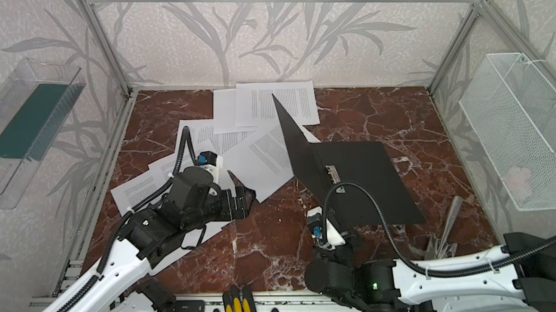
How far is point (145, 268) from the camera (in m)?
0.509
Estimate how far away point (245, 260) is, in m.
0.846
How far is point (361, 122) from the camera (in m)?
1.152
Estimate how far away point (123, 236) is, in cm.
51.2
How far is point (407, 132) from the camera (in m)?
1.114
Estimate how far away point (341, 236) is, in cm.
67.0
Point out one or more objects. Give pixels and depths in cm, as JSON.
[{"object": "printed paper back underneath", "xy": [224, 102], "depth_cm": 118.9}]
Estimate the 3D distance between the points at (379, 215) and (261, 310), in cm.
42.1
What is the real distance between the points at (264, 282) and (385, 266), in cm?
35.2
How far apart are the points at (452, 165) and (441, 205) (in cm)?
16.0
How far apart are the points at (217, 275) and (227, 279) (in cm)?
2.7
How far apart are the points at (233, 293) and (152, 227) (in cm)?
36.2
